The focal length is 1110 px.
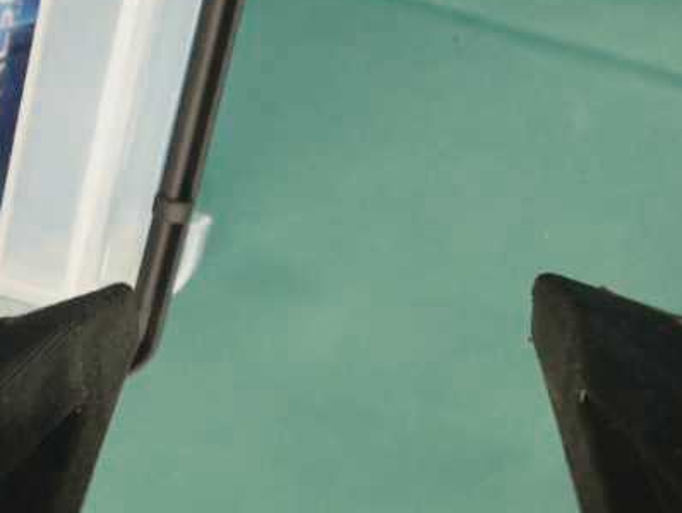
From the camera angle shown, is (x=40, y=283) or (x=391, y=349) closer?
(x=40, y=283)

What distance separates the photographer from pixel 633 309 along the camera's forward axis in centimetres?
13.2

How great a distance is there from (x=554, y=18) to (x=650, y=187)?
0.063m

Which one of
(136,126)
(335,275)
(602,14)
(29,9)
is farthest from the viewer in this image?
(335,275)

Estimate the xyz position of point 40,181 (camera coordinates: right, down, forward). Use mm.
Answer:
(-57, -14, 210)

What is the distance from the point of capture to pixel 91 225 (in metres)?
0.214

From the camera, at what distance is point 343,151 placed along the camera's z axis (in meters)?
0.372

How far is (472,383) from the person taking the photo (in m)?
0.387

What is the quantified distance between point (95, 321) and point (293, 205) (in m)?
0.239

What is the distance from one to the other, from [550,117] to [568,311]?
0.744 ft

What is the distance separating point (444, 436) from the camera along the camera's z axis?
39.4 cm

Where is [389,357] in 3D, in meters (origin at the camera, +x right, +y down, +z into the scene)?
(0.017, 0.035, 0.389)

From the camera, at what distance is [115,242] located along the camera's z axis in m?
0.220

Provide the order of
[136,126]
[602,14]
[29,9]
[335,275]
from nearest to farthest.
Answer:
[136,126], [29,9], [602,14], [335,275]

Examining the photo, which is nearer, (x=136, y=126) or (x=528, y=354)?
(x=136, y=126)

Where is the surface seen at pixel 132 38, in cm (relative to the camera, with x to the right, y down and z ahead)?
(-3.7, -3.9, 20.1)

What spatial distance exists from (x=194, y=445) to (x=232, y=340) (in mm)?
44

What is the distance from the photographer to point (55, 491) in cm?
12.9

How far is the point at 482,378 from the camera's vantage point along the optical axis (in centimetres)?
38.6

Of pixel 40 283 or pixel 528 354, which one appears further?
pixel 528 354

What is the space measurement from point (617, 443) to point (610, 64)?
0.242m

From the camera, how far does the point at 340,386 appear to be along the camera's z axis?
1.294 feet
